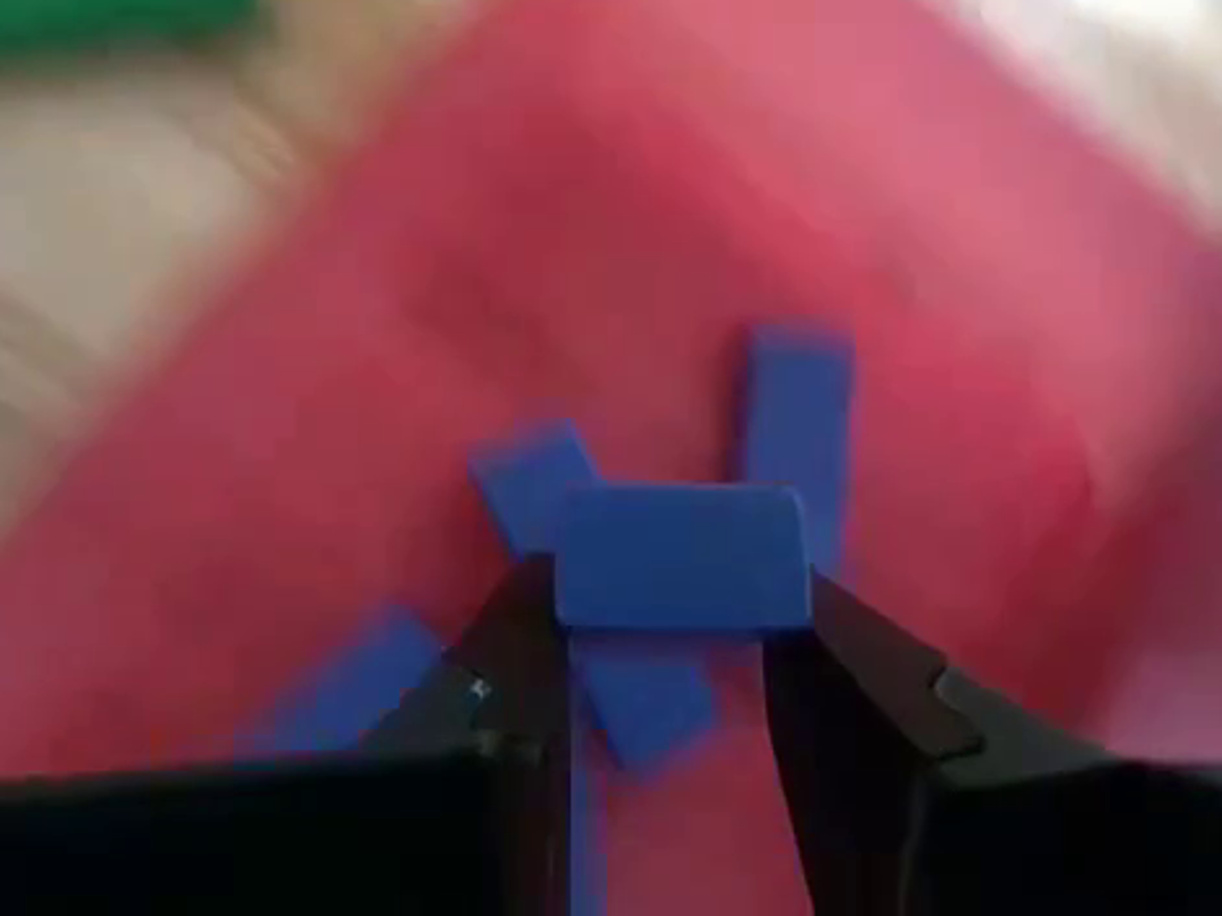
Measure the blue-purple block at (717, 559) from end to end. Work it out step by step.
Physical span ≈ 2.4 cm
Opposite edges: (553, 556), (808, 561)
Span in pixels = √((808 - 553)² + (561 - 556)²) = 255 px
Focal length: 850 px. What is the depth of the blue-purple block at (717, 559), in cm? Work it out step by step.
Depth = focal length × physical span / span in pixels = 850 × 2.4 / 255 = 8.0 cm
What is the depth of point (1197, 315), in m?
0.231
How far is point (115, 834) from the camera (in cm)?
3.6
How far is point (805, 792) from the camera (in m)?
0.084
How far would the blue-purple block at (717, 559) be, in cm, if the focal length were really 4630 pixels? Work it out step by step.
Depth = focal length × physical span / span in pixels = 4630 × 2.4 / 255 = 43.6 cm
